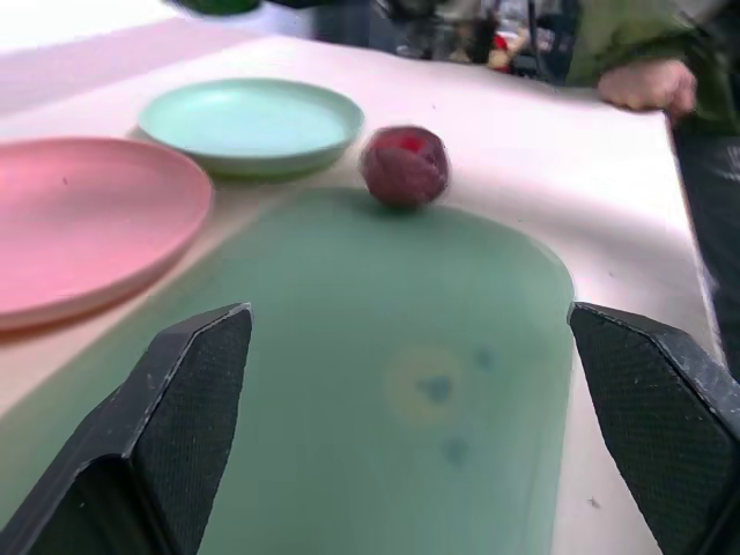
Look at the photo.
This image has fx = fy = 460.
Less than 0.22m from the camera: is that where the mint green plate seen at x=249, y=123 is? no
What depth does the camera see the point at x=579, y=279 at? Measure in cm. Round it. ~28cm
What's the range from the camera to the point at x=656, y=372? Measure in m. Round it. ~0.07m
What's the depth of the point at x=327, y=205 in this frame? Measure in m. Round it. ~0.33m
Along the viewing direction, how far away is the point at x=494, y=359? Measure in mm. ~226mm
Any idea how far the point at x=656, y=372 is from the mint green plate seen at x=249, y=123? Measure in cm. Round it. ~43cm
